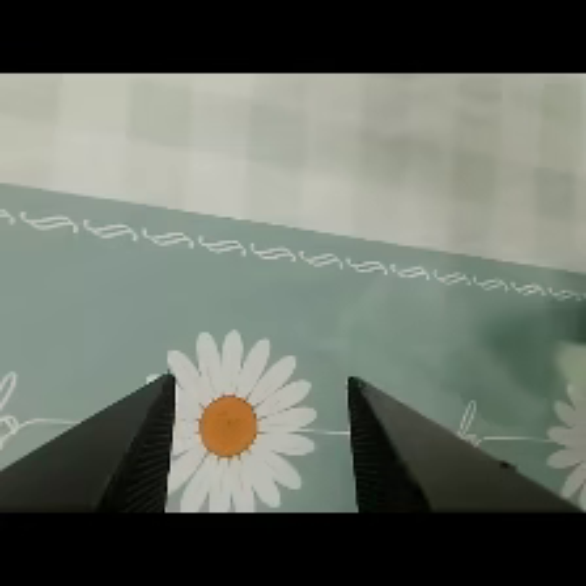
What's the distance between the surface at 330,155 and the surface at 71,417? 23.6 centimetres.
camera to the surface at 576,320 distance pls 49.2 centimetres.
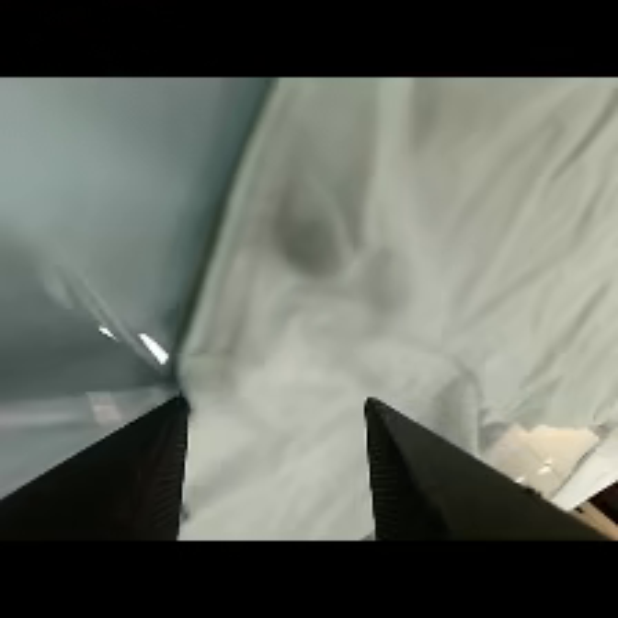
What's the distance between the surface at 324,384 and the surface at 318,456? 4.7 centimetres.
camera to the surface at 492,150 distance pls 20.4 centimetres.
